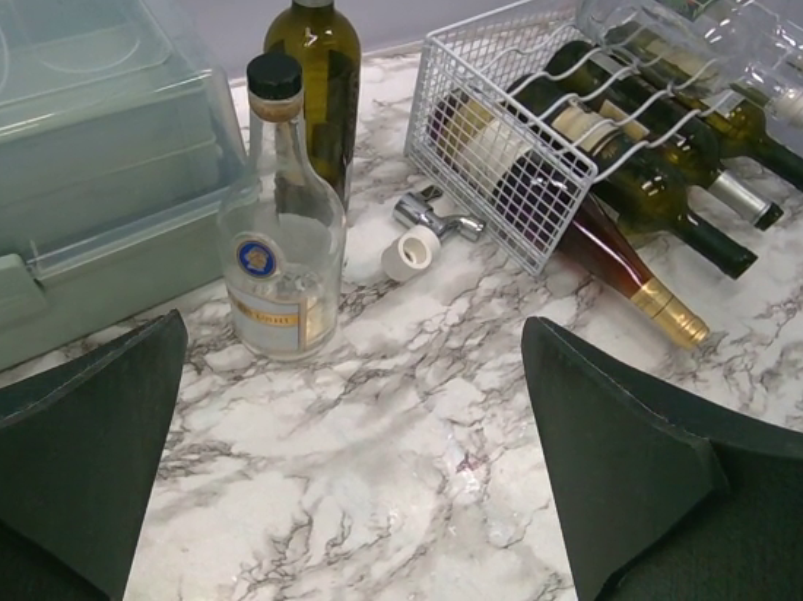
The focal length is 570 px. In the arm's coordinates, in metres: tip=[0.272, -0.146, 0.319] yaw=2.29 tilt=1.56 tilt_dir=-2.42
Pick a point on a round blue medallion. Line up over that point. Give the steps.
Round blue medallion: pixel (254, 257)
Spot straight below the gripper: (327, 570)
Offset right in the picture ≈ -0.057 m
Offset up in the picture ≈ 0.149 m
Picture right, in the arm's axes = (cos(yaw), sin(yaw)) = (cos(2.29), sin(2.29)) = (-0.659, 0.752)
Picture up, in the arm's axes = (-sin(yaw), cos(yaw)) = (-0.752, -0.659)
Move = offset right · picture right + offset up · picture up = -0.057 · (-0.659, 0.752) + 0.149 · (-0.752, -0.659) = (-0.074, -0.141) m
Target = tip + move = (0.272, -0.146) + (-0.074, -0.141) = (0.198, -0.287) m
Distance to move = √((-0.074)² + (-0.141)²) = 0.159 m
Lined up before the move (within 0.02 m)? 0.159 ≥ 0.02, so no
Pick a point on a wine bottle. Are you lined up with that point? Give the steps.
Wine bottle: pixel (310, 31)
Spot straight below the gripper: (327, 570)
Offset right in the picture ≈ -0.034 m
Offset up in the picture ≈ 0.293 m
Picture right, in the arm's axes = (cos(yaw), sin(yaw)) = (cos(2.29), sin(2.29)) = (-0.659, 0.752)
Picture up, in the arm's axes = (-sin(yaw), cos(yaw)) = (-0.752, -0.659)
Move = offset right · picture right + offset up · picture up = -0.034 · (-0.659, 0.752) + 0.293 · (-0.752, -0.659) = (-0.198, -0.219) m
Target = tip + move = (0.272, -0.146) + (-0.198, -0.219) = (0.074, -0.365) m
Distance to move = √((-0.198)² + (-0.219)²) = 0.295 m
Lined up (within 0.02 m)? 0.295 ≥ 0.02, so no
